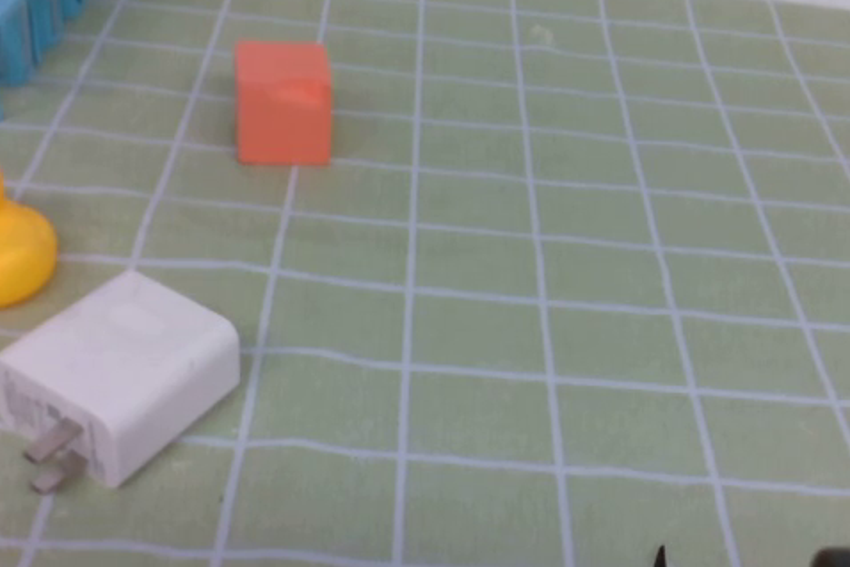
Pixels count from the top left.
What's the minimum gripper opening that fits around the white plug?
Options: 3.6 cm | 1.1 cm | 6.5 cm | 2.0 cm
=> 6.5 cm
